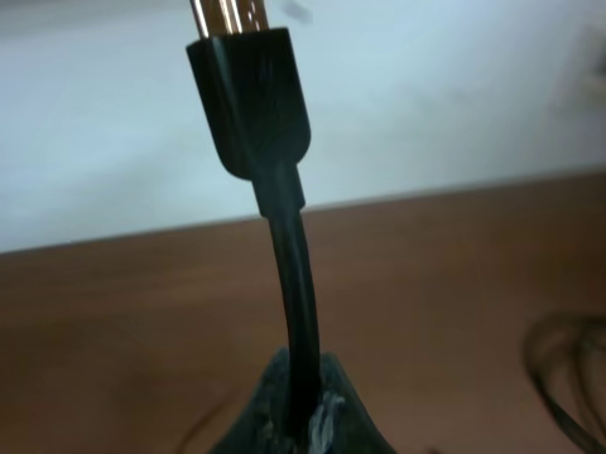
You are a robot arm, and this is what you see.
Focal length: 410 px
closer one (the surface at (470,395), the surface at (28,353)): the surface at (470,395)
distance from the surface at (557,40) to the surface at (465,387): 44 cm
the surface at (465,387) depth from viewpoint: 50 cm
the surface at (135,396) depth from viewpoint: 55 cm
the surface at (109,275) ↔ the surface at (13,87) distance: 31 cm
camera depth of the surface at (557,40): 49 cm
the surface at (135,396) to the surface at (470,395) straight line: 43 cm
